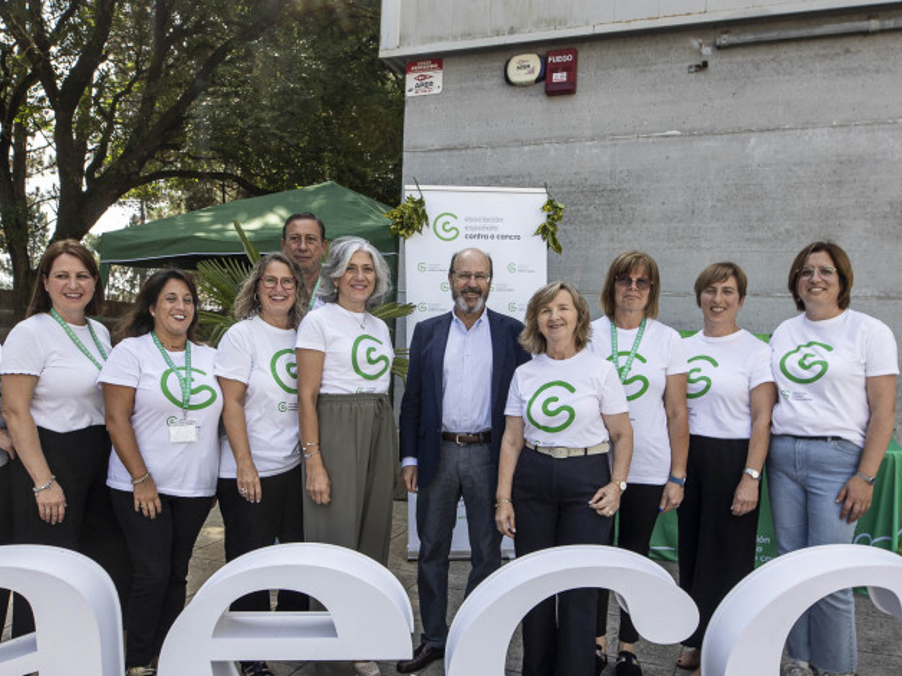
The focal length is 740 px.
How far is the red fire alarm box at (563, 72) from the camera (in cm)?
510.9
